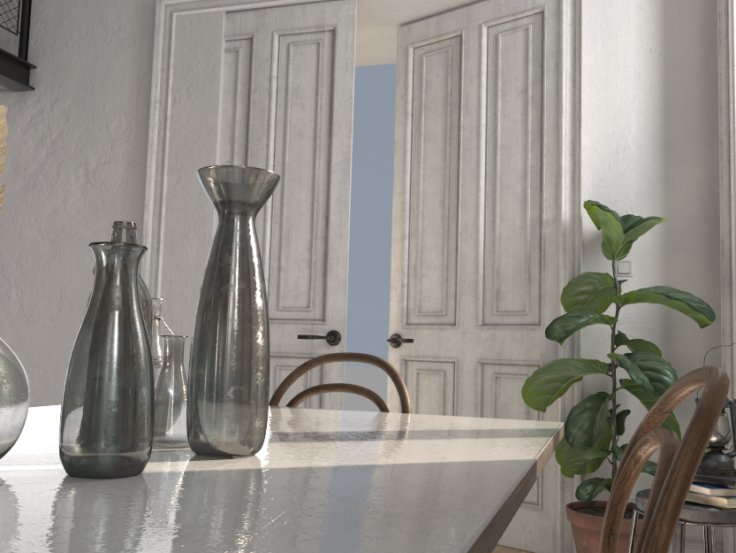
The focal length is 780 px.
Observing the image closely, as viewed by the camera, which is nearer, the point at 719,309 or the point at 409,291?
the point at 719,309

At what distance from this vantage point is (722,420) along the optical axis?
229cm

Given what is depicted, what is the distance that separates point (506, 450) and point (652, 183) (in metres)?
2.80

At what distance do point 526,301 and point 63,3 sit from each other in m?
3.33

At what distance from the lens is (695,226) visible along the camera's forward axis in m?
3.59

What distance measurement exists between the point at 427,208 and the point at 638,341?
143cm

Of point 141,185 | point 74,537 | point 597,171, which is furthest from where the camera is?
point 141,185

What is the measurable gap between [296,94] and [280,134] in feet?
0.77

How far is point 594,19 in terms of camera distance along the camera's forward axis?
382 centimetres

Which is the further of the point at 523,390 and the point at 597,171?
the point at 597,171

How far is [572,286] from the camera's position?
3.55 m

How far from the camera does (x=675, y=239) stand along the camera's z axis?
361 cm

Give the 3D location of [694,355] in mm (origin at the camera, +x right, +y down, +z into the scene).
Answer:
(1465, 353, 3539)

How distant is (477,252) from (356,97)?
40.9 meters

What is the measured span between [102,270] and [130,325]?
7 cm

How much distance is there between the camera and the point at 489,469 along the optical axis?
1.00m

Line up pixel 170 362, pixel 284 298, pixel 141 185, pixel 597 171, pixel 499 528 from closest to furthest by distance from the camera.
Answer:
pixel 499 528 → pixel 170 362 → pixel 597 171 → pixel 284 298 → pixel 141 185

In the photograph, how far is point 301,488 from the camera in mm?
812

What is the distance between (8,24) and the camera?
4894 mm

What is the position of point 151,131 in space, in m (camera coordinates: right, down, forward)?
(-1.24, -0.83, 4.46)

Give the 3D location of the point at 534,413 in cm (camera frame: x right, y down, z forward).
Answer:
(81, 66, 380)

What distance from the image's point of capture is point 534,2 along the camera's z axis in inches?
157

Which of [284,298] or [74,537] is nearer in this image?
[74,537]
